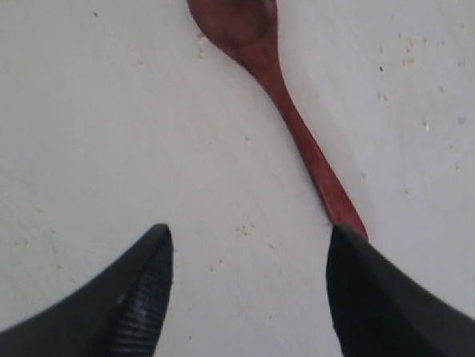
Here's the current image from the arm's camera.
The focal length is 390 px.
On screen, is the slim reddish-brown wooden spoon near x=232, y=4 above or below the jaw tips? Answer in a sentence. In the image, the slim reddish-brown wooden spoon near x=232, y=4 is above the jaw tips.
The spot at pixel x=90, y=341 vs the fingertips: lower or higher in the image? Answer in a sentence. In the image, the spot at pixel x=90, y=341 appears lower than the fingertips.
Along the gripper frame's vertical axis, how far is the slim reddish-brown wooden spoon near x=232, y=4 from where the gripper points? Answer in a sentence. In the gripper's frame, the vertical correction needed to align with the slim reddish-brown wooden spoon near x=232, y=4 is 0.069 m up.
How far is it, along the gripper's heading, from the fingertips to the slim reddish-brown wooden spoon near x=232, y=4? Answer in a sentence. The axial distance from the jaws to the slim reddish-brown wooden spoon near x=232, y=4 is 0.108 m.
